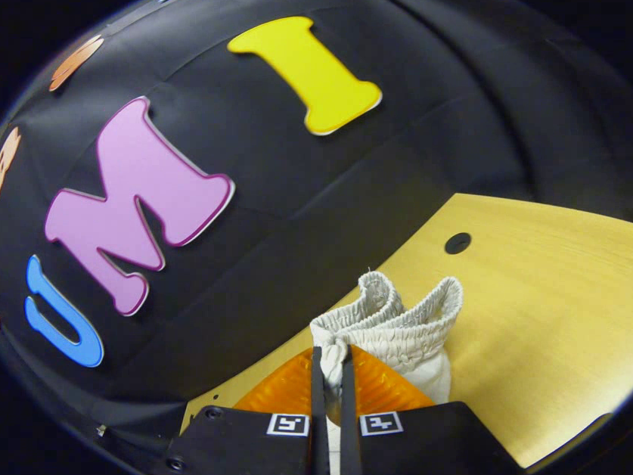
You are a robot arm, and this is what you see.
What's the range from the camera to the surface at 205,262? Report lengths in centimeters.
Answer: The depth is 37.1 centimeters.
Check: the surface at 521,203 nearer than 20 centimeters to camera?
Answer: No.
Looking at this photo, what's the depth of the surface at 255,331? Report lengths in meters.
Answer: Somewhere near 0.452 meters.
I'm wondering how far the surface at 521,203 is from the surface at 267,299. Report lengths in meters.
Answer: Estimated: 0.520 meters.
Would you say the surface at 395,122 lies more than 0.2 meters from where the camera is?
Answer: Yes.
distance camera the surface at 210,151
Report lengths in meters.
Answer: Roughly 0.319 meters from the viewpoint.
